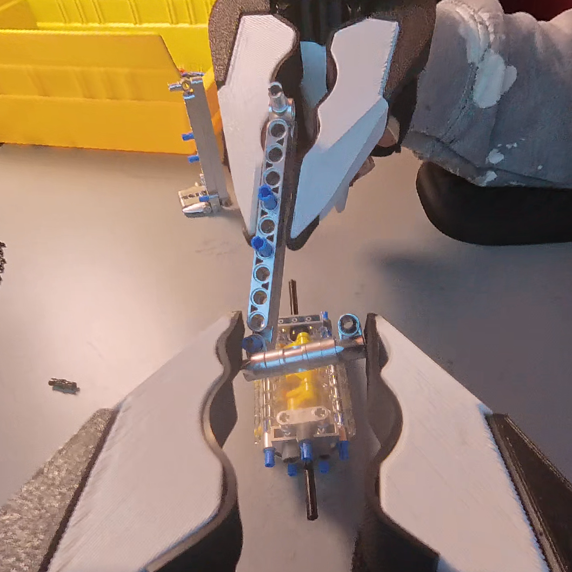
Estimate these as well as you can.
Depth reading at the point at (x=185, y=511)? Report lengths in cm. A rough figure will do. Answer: 7
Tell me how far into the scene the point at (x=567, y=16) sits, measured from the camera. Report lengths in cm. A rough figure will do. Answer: 31
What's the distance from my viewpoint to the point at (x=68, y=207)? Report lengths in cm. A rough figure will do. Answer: 41
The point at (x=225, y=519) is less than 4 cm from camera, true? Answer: no
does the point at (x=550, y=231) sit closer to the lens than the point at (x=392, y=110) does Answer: no
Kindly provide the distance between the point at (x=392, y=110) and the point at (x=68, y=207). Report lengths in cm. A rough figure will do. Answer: 32
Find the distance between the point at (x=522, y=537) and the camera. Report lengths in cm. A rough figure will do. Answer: 6
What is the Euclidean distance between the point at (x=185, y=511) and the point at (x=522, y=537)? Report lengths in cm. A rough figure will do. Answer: 5
